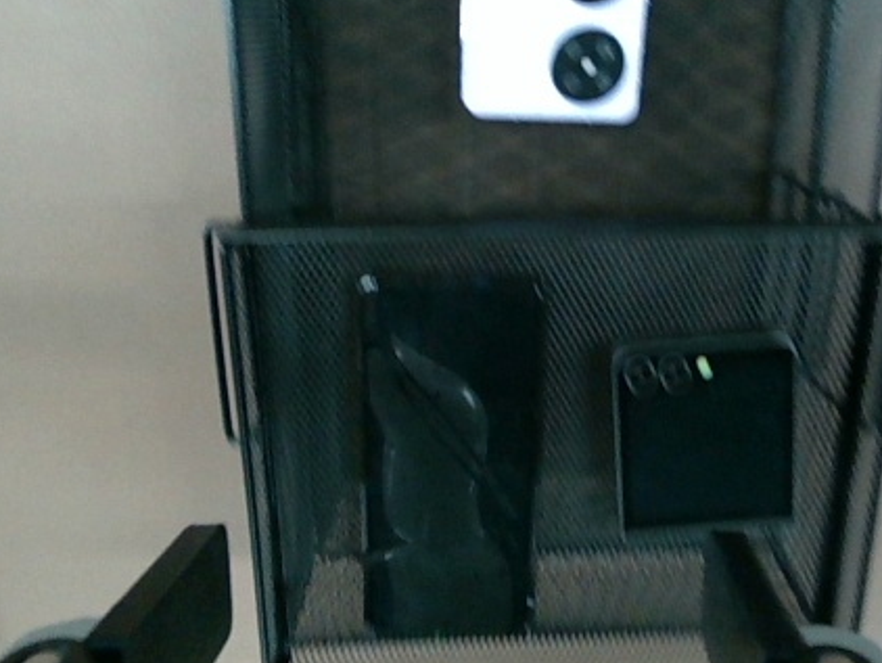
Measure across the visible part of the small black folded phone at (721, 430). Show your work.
Real size ~ 7.1 cm
Endpoints: (616, 435), (796, 428)
Size in pixels = sqrt((796 - 616)**2 + (435 - 428)**2) = 180 px
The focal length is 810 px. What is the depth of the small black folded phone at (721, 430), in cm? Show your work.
Distance = focal length * real size / size in pixels = 810 * 7.1 / 180 = 31.9 cm
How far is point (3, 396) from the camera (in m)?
0.447
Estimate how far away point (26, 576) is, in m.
0.477
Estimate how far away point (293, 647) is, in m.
0.345
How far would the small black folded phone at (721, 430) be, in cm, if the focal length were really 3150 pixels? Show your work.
Distance = focal length * real size / size in pixels = 3150 * 7.1 / 180 = 124.2 cm
